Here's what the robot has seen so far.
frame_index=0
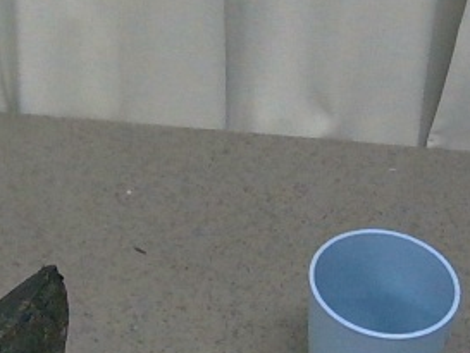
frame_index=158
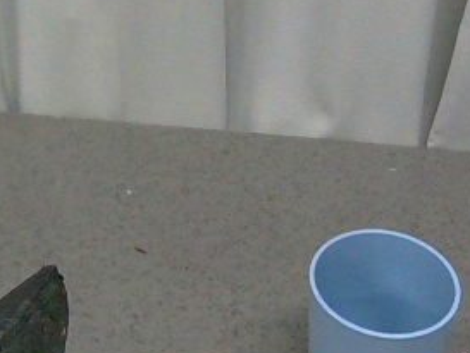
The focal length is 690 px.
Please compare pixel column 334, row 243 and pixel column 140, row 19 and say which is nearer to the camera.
Pixel column 334, row 243
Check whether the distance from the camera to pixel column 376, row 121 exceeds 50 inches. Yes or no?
No
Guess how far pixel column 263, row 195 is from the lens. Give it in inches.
23.3 inches
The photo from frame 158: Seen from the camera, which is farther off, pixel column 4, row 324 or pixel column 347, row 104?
Pixel column 347, row 104
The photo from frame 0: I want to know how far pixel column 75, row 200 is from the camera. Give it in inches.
23.0 inches
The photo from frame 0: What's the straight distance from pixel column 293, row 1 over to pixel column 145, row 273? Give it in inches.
10.6 inches
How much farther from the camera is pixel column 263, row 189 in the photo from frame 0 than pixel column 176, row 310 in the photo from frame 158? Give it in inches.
4.7 inches
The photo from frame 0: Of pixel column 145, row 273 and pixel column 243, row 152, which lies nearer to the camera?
Pixel column 145, row 273
